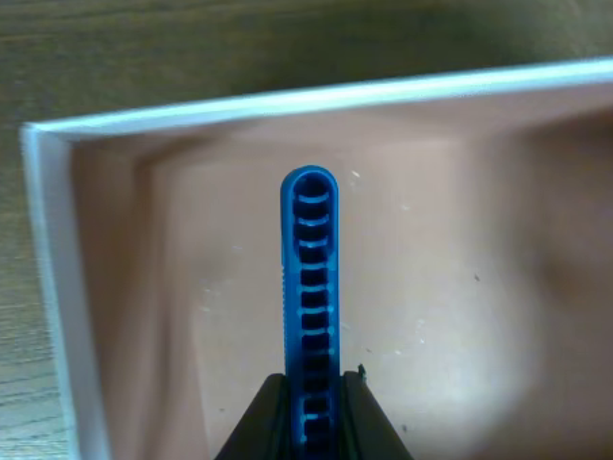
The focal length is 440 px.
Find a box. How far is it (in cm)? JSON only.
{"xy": [544, 180], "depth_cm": 18.3}
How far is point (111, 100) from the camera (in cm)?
18.2
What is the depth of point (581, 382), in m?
0.189
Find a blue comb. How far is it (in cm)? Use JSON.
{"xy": [310, 191], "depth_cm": 8.5}
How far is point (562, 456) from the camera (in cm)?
19.1
